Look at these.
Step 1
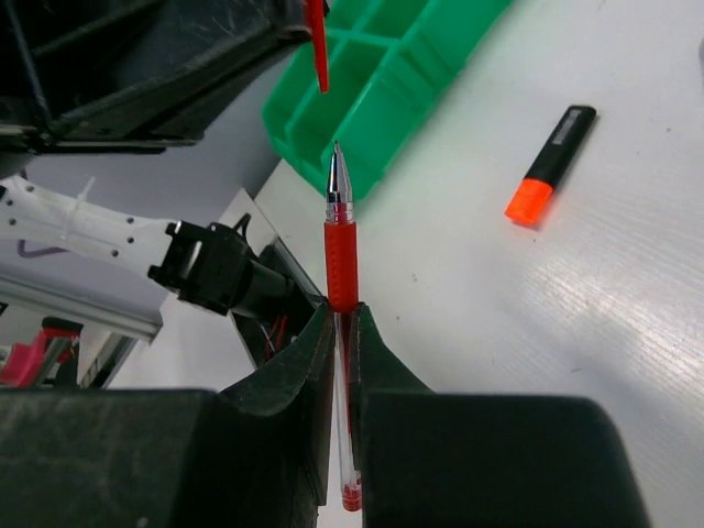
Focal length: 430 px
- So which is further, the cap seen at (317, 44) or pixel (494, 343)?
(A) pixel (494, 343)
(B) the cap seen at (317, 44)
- A
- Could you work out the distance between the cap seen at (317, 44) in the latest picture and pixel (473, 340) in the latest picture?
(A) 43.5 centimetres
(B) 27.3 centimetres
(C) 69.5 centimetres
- B
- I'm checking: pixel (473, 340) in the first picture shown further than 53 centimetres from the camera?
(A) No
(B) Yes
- A
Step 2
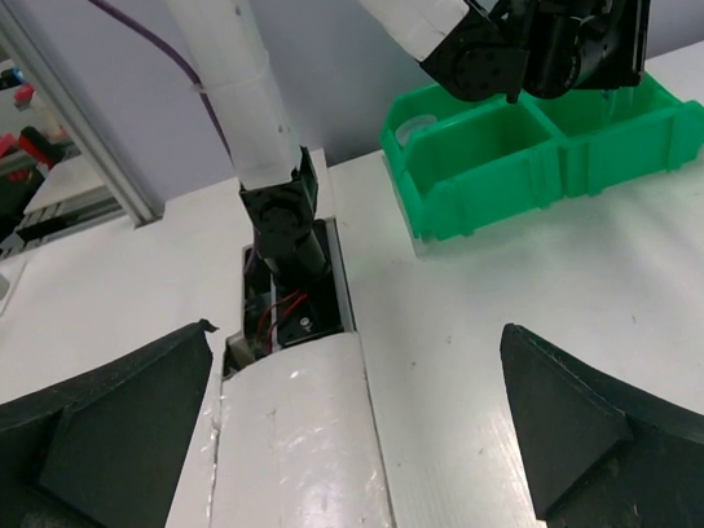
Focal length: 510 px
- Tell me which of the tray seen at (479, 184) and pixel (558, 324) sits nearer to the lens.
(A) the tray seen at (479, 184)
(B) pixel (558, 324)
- B
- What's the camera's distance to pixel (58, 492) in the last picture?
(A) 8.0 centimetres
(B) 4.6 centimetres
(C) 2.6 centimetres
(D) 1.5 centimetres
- A
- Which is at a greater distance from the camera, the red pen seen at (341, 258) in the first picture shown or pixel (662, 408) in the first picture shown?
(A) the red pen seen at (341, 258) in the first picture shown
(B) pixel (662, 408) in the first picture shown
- B
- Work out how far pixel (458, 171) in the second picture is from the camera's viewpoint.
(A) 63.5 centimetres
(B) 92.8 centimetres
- A
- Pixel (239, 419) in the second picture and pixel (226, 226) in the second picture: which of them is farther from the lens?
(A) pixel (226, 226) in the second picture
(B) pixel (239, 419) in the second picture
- A
